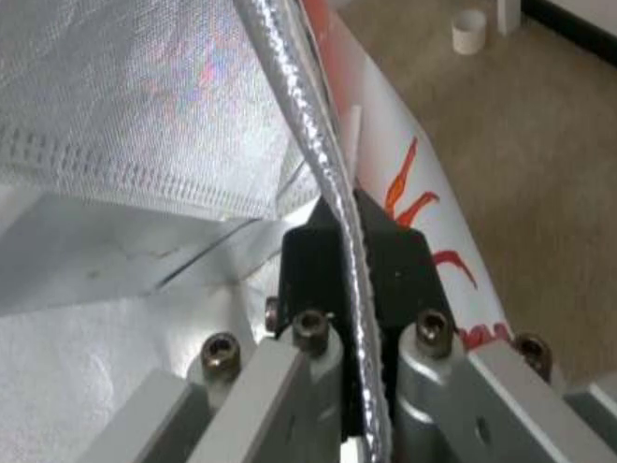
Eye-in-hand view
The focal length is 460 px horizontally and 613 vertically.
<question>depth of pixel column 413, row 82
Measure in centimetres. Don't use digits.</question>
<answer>one hundred eleven centimetres</answer>
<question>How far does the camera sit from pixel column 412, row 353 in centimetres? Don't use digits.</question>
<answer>nine centimetres</answer>
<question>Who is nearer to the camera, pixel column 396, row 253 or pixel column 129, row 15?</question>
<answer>pixel column 396, row 253</answer>
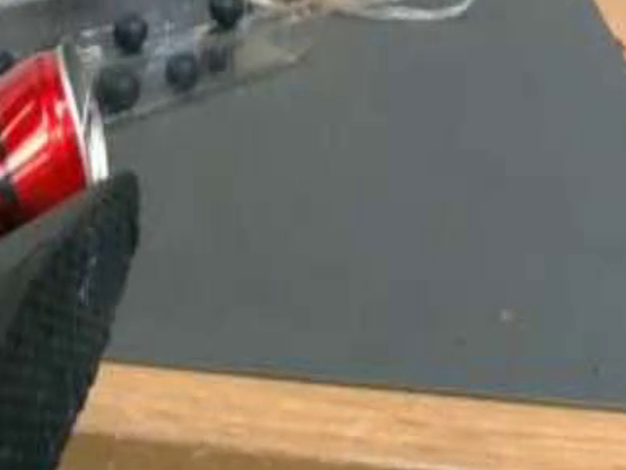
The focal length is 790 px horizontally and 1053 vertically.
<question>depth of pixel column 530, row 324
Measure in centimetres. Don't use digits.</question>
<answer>twenty-six centimetres</answer>
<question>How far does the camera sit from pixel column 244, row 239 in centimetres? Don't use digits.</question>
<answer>thirty centimetres</answer>
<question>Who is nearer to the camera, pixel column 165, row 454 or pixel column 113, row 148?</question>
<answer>pixel column 165, row 454</answer>
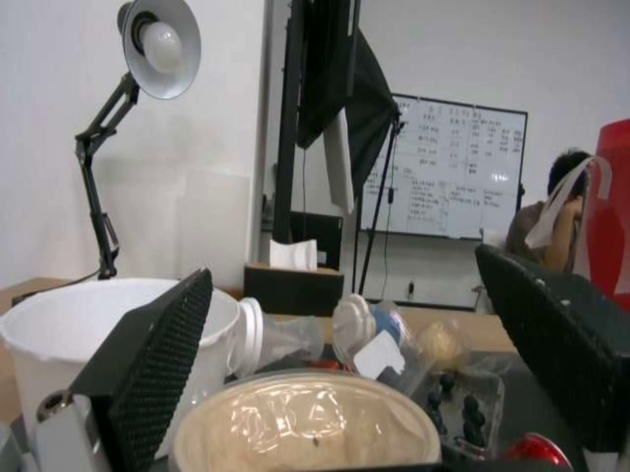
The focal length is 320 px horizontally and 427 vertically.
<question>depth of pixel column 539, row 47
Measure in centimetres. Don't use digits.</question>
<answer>two hundred sixty-nine centimetres</answer>
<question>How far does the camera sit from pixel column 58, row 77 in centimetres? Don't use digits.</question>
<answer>sixty-nine centimetres</answer>
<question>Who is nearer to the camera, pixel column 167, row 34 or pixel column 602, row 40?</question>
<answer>pixel column 167, row 34</answer>
